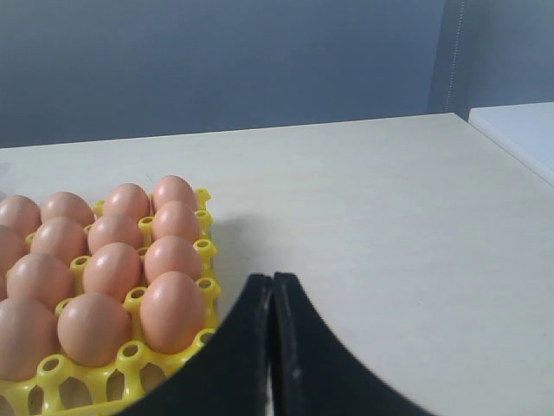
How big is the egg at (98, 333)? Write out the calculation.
True size ~ 4.3 cm
Endpoints: (65, 306), (118, 349)
Size in the image = sqrt((118 - 65)**2 + (349 - 306)**2) = 68 px
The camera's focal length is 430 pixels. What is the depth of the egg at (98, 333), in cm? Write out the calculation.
Depth = focal length * true size / size in the image = 430 * 4.3 / 68 = 27.2 cm
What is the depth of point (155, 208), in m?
0.398
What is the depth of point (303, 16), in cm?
87.5
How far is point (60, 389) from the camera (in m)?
0.263
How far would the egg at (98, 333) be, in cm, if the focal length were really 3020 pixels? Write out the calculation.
Depth = focal length * true size / size in the image = 3020 * 4.3 / 68 = 191.0 cm
